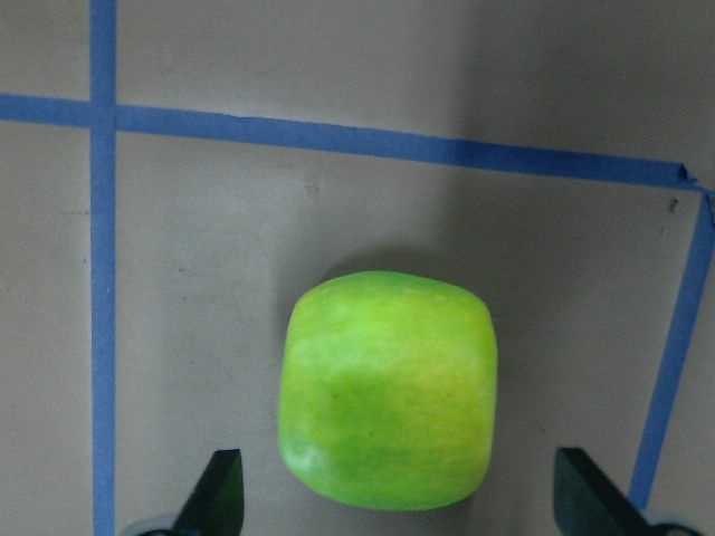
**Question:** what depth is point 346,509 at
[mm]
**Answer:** 235 millimeters

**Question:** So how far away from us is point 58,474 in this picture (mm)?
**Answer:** 232 millimeters

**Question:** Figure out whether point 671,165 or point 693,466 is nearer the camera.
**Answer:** point 671,165

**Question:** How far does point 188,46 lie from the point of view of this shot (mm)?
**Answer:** 190 millimeters

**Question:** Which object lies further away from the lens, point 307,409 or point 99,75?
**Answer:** point 99,75

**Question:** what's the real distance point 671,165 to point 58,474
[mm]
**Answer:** 290 millimeters

